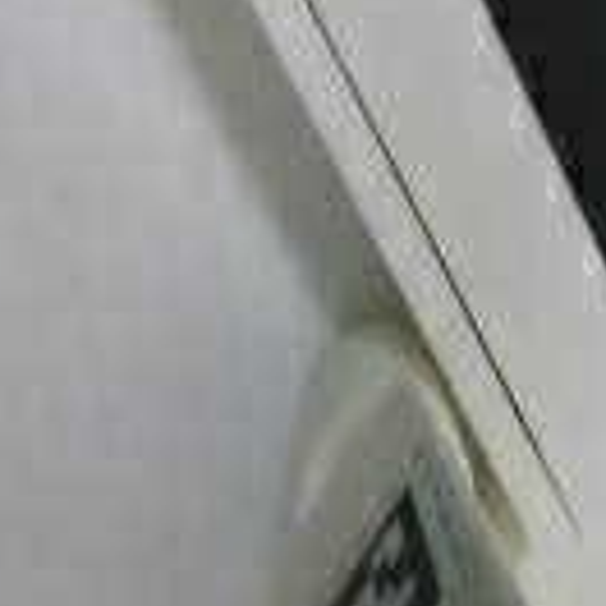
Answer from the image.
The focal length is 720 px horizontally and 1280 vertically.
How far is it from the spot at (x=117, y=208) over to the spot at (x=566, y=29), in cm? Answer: 9.3 centimetres.
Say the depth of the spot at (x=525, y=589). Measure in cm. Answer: 13.0 centimetres.
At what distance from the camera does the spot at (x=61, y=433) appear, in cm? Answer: 15.6 centimetres.
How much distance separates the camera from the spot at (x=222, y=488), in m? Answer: 0.157 metres.
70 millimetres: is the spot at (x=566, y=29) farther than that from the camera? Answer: Yes.
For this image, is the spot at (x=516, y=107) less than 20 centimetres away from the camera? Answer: Yes.
